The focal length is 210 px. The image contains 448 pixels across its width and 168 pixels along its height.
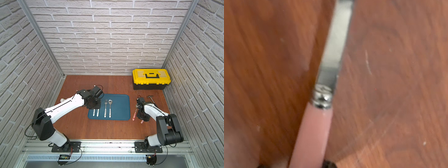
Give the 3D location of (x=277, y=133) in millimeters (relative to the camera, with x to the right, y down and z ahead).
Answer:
(-25, 19, 87)

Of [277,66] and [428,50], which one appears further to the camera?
[428,50]

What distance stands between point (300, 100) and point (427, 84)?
0.059 meters

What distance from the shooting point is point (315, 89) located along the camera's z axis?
84 millimetres

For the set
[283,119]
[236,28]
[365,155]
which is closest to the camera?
[236,28]

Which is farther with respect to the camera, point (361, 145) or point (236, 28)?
point (361, 145)

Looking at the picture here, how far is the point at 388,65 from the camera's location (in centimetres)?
9.3

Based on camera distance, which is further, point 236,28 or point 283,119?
point 283,119

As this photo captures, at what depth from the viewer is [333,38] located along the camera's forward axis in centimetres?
7.8

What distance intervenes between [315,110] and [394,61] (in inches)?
1.53

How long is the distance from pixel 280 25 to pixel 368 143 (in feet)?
0.219

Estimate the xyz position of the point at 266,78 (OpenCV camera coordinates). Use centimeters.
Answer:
(-2.7, -0.2, 7.6)

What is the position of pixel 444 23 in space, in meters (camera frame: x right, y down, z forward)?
(0.044, -0.024, 0.094)

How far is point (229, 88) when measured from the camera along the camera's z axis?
2.86 inches

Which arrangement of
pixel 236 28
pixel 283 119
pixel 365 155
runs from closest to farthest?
pixel 236 28
pixel 283 119
pixel 365 155

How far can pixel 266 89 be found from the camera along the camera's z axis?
0.255 feet

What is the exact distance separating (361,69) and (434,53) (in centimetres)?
3.4

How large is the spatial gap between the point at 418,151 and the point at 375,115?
36mm

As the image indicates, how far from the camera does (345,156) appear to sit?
0.345 ft

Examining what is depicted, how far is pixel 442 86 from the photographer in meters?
0.108

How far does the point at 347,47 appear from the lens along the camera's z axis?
0.082 m

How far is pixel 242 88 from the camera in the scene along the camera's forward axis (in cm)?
7.4

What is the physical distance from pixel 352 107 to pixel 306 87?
23 millimetres
